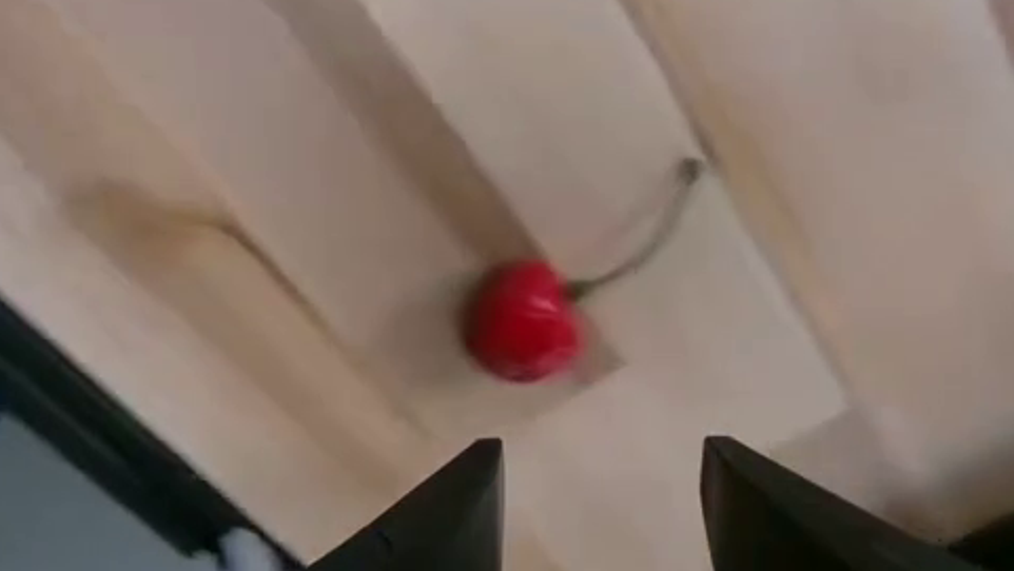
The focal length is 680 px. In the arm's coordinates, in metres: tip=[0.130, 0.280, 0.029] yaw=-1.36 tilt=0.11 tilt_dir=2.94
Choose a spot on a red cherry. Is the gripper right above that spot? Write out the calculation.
Red cherry: at (528, 319)
Where the gripper would land: (603, 356)
Error right in the picture ≈ -0.014 m
Error up in the picture ≈ 0.016 m
Picture right, in the arm's axes = (cos(yaw), sin(yaw)) = (cos(-1.36), sin(-1.36)) = (0.209, -0.978)
Picture up, in the arm's axes = (-sin(yaw), cos(yaw)) = (0.978, 0.209)
Move = error right × picture right + error up × picture up = -0.014 × (0.209, -0.978) + 0.016 × (0.978, 0.209) = (0.013, 0.017) m
Goal = tip + move = (0.130, 0.280) + (0.013, 0.017) = (0.143, 0.297) m
Distance to move = √(0.013² + 0.017²) = 0.021 m
Lined up (within 0.02 m)? 0.021 ≥ 0.02, so no
